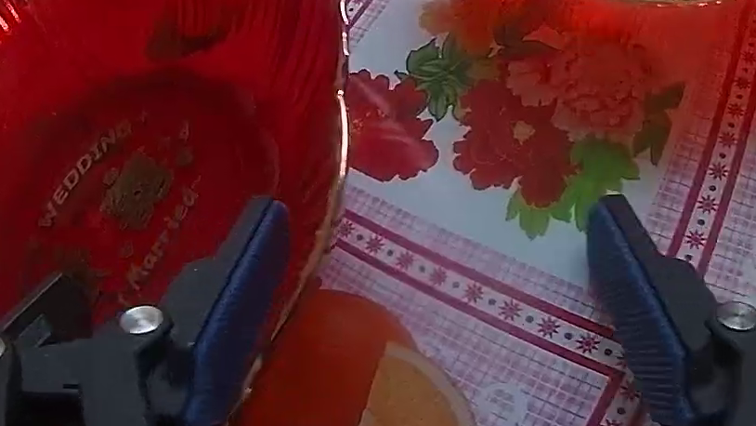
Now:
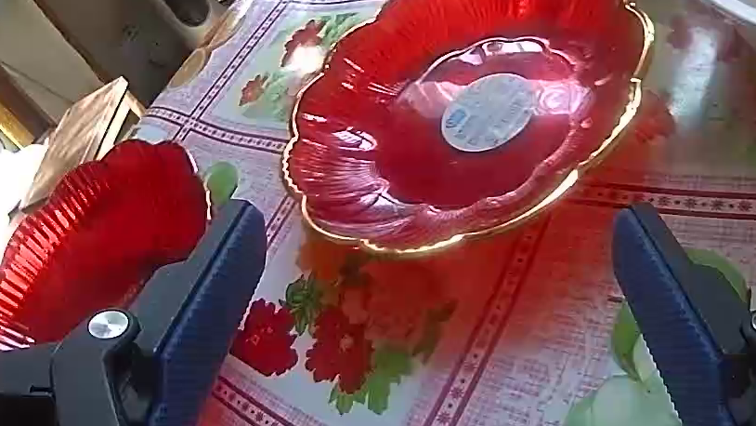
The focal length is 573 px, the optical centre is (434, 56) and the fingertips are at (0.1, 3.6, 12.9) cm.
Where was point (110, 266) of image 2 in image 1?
[100, 46]
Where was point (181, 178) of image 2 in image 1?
out of view
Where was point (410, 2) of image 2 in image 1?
out of view
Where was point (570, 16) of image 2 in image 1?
out of view
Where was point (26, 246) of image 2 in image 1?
out of view
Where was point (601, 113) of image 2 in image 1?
out of view
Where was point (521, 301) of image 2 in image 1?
out of view
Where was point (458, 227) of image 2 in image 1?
out of view
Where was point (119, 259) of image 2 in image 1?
[116, 36]
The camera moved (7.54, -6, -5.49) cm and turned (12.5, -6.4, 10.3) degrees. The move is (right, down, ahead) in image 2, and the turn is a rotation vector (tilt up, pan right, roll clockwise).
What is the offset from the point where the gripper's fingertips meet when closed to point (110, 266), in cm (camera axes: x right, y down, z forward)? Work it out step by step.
Match in image 1: (100, 46)
Lens distortion: too large to triangulate
Estimated depth ≈ 25.8 cm
Right of the camera ≈ -17.5 cm
Down from the camera ≈ 11.3 cm
Offset = (right, down, depth) − fingertips = (-17.5, 11.3, 25.8) − (0.1, 3.6, 12.9) = (-17.6, 7.7, 12.9) cm
Between the fingers? no
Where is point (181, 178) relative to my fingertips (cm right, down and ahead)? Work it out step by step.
Match in image 1: out of view, so can't triangulate
Estimated depth ≈ 25.6 cm
Right of the camera ≈ -12.4 cm
Down from the camera ≈ 5.9 cm
Offset = (right, down, depth) − fingertips = (-12.4, 5.9, 25.6) − (0.1, 3.6, 12.9) = (-12.5, 2.3, 12.7) cm
Between the fingers? no
